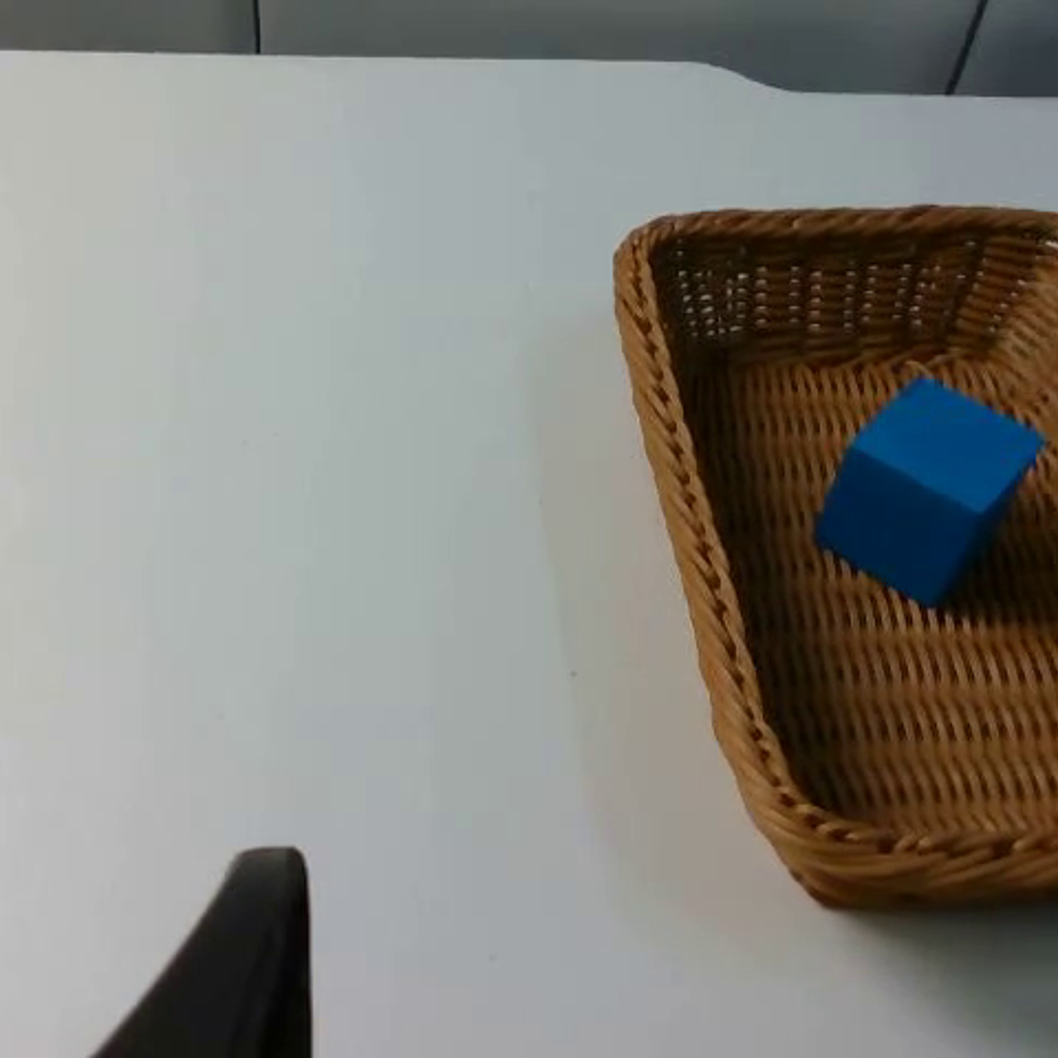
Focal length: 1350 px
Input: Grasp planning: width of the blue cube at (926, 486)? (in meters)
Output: 0.055m.
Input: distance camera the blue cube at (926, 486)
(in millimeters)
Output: 461mm.
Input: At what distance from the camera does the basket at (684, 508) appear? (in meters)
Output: 0.457m.
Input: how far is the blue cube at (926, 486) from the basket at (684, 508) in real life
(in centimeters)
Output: 8.3cm.
